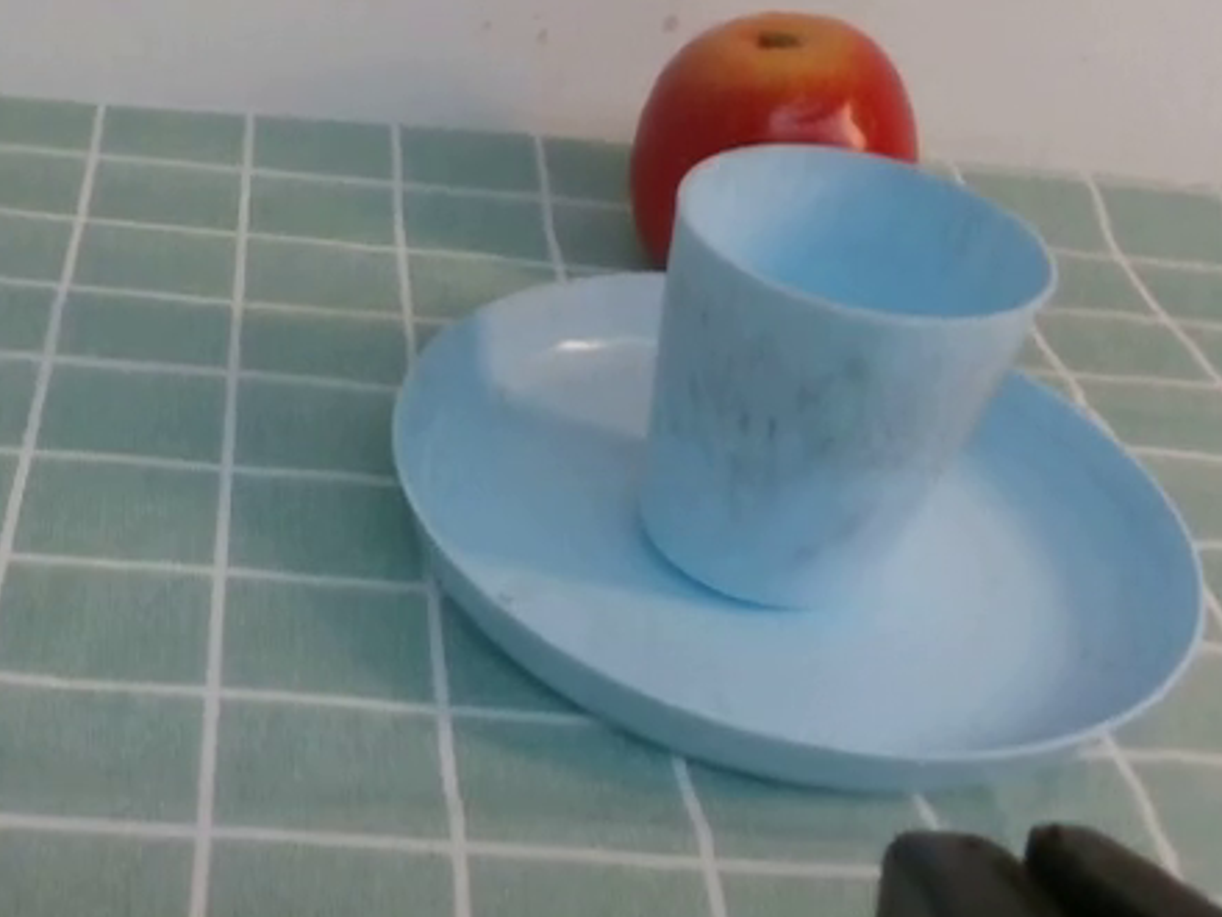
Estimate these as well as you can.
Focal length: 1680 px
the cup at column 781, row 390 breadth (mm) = 69
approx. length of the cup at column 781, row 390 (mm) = 103
